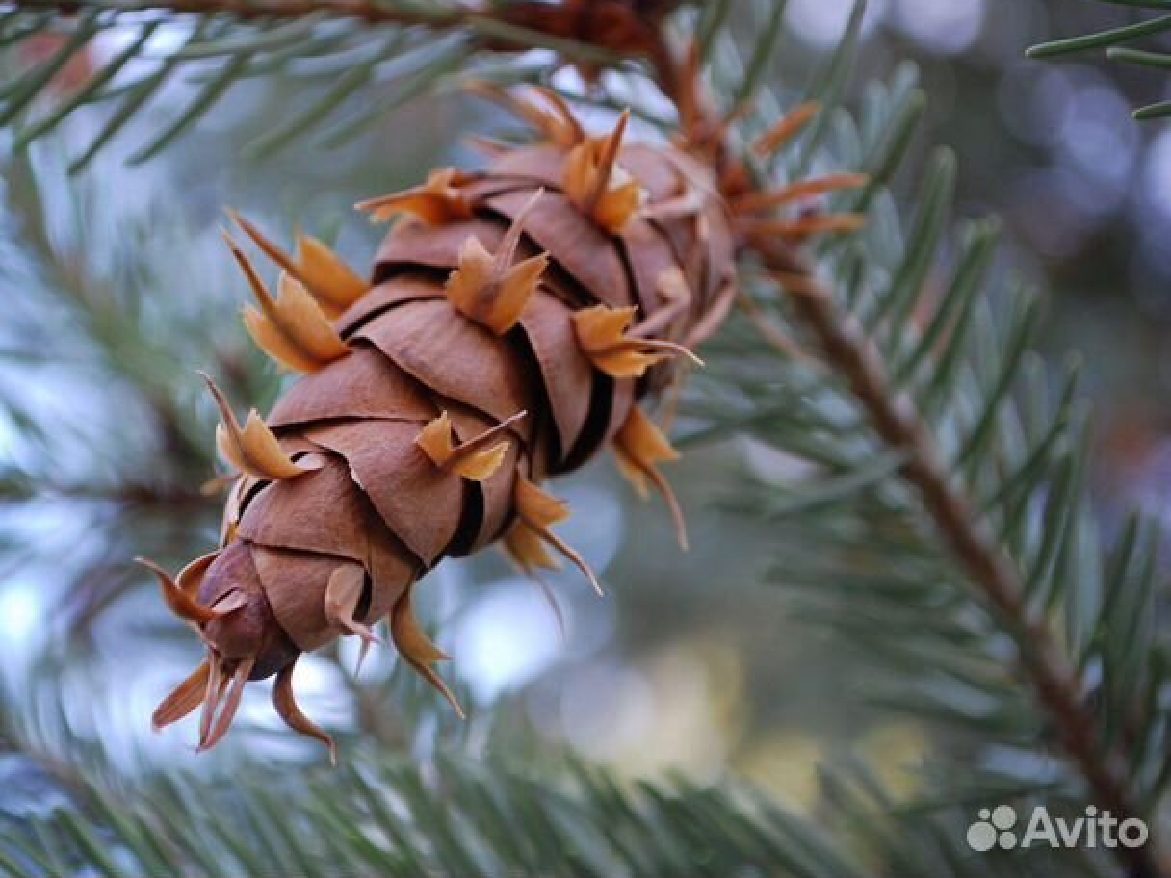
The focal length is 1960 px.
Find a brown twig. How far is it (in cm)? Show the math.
Location: (942, 505)
Edge pixels: (659, 49), (1168, 869)
Apparent size = √((1168 - 659)² + (869 - 49)²) = 965 px
Real size ≈ 9.1 cm
Depth = focal length × real size / apparent size = 1960 × 9.1 / 965 = 18.5 cm
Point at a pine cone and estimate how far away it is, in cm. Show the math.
Location: (449, 399)
Edge pixels: (155, 723), (675, 151)
Apparent size = √((675 - 155)² + (723 - 151)²) = 773 px
Real size ≈ 5.5 cm
Depth = focal length × real size / apparent size = 1960 × 5.5 / 773 = 13.9 cm
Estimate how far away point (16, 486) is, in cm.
20.9
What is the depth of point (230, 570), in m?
0.131
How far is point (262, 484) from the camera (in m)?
0.135
